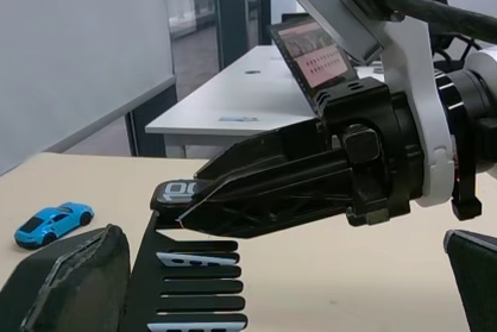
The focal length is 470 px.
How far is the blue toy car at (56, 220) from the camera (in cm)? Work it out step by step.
Actual size ≈ 9.6 cm
Edges: (16, 241), (86, 206)
Size in pixels = √((86 − 16)² + (241 − 206)²) = 78 px
Distance = focal length × actual size ÷ size in pixels = 470 × 9.6 ÷ 78 = 57.8 cm
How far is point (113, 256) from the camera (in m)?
0.088
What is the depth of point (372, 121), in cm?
18.3
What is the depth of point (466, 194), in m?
0.203
